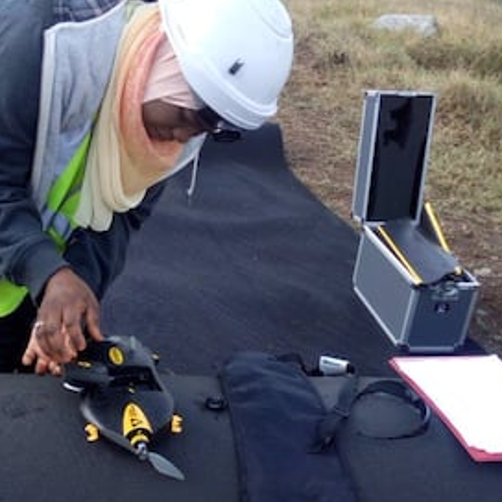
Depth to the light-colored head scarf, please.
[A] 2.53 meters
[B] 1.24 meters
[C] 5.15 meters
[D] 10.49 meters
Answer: [A]
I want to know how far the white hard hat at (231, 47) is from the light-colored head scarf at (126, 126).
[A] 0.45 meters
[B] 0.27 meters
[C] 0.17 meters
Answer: [B]
